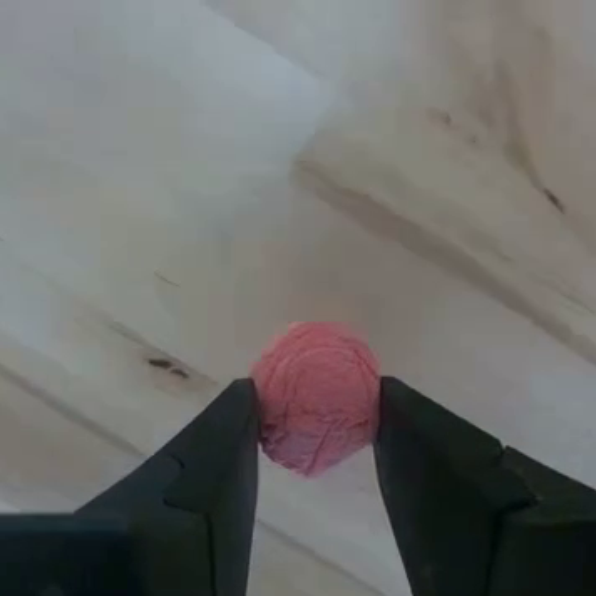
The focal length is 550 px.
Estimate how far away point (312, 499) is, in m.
0.14
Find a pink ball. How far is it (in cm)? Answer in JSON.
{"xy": [315, 375], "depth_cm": 10.1}
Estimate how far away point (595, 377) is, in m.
0.13
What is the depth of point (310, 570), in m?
0.15
